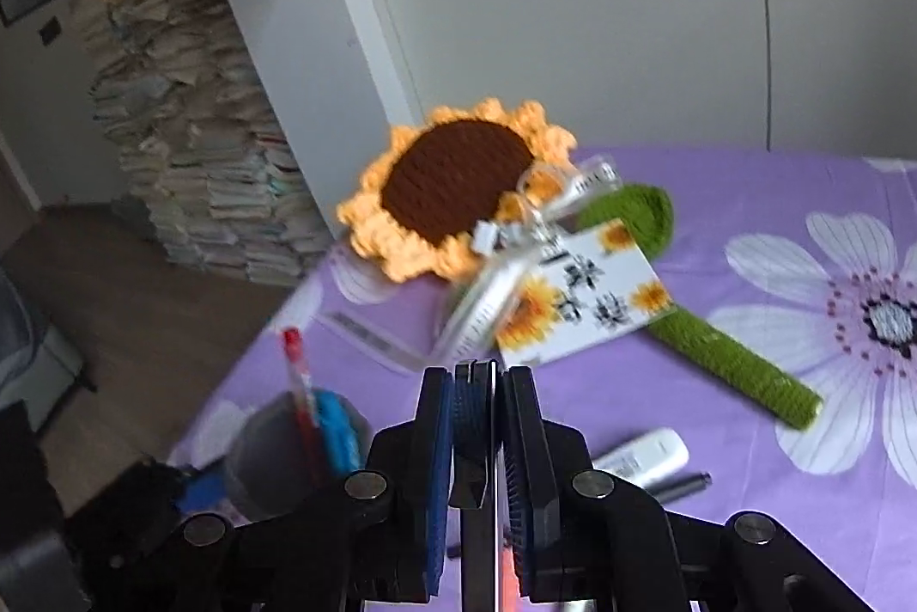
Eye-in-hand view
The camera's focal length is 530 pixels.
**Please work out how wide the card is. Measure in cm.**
9.4 centimeters

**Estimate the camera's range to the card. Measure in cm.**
32.9 centimeters

